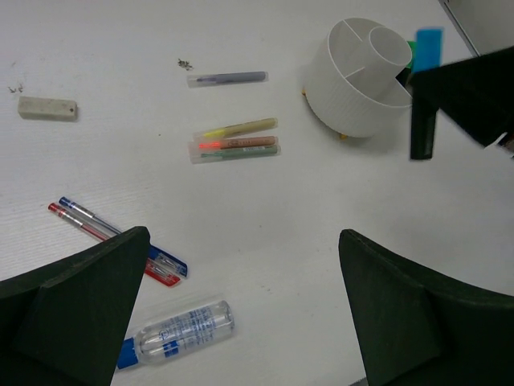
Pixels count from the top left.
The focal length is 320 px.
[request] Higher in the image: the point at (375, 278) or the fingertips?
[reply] The fingertips
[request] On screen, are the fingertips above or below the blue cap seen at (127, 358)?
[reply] Above
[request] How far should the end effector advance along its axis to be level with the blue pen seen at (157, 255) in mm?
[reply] Approximately 76 mm
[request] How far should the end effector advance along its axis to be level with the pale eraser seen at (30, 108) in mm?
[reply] Approximately 203 mm
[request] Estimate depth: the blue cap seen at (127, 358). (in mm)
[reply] Approximately 269 mm
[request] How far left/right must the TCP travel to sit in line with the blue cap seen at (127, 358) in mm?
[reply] Left by 104 mm
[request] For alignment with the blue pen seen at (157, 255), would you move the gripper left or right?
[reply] Left
